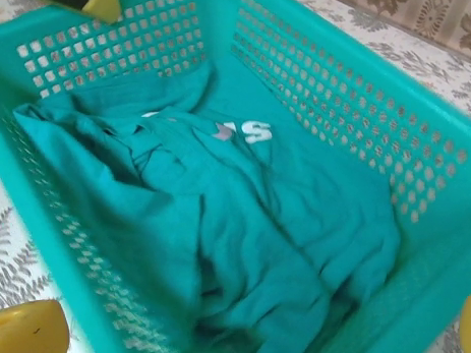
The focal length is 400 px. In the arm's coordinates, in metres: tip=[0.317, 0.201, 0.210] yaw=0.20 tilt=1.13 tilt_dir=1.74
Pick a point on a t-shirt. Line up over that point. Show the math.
T-shirt: at (256, 217)
Where the gripper would land: below the picture
Offset right in the picture: about 0.006 m
Offset up in the picture: about 0.126 m
Picture right, in the arm's axes = (cos(yaw), sin(yaw)) = (cos(0.20), sin(0.20)) = (0.980, 0.199)
Picture up, in the arm's axes = (-sin(yaw), cos(yaw)) = (-0.199, 0.980)
Move = offset right * picture right + offset up * picture up = 0.006 * (0.980, 0.199) + 0.126 * (-0.199, 0.980) = (-0.019, 0.125) m
Goal = tip + move = (0.317, 0.201) + (-0.019, 0.125) = (0.298, 0.326) m
Distance to move = sqrt((-0.019)^2 + 0.125^2) = 0.126 m
Lined up before the move (within 0.02 m)? 0.126 >= 0.02, so no
